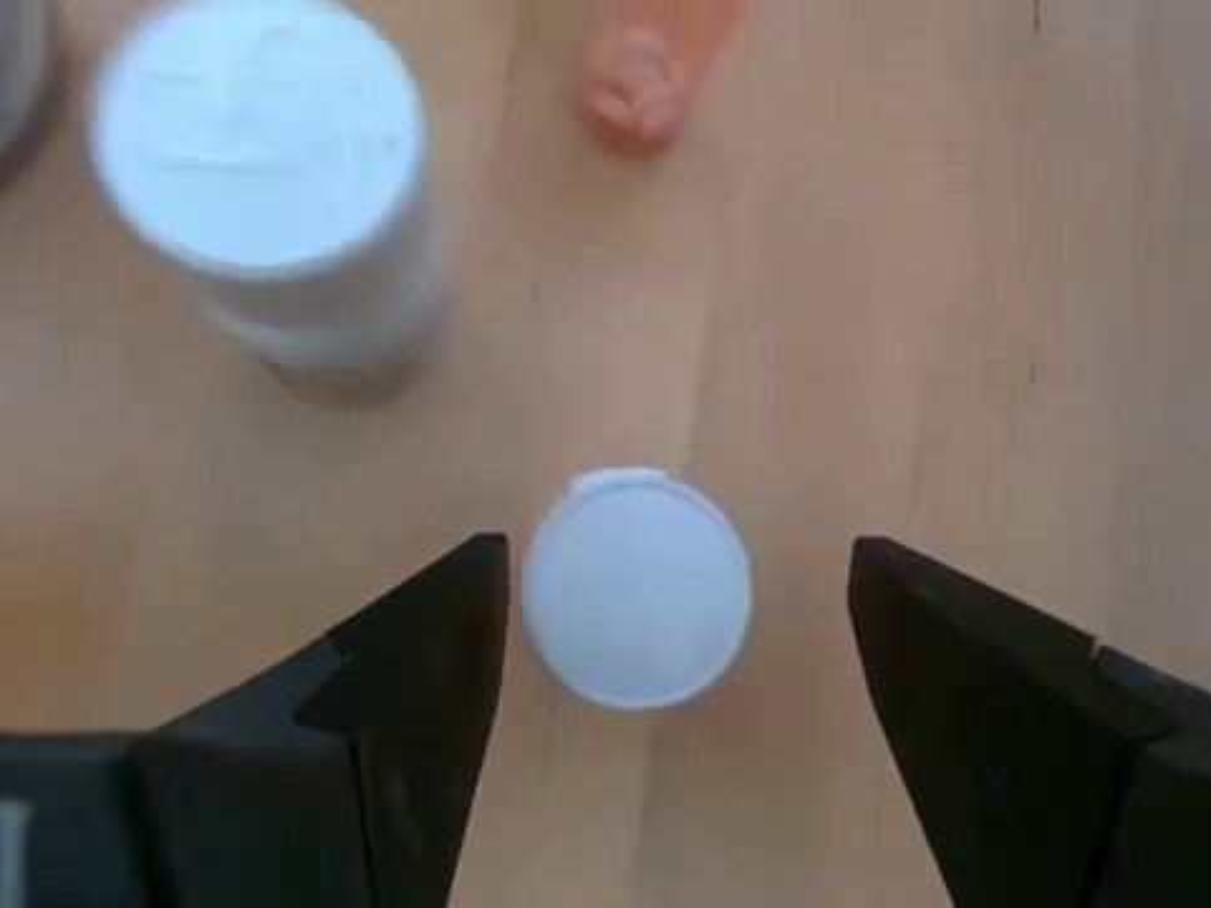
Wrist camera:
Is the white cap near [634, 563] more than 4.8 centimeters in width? No.
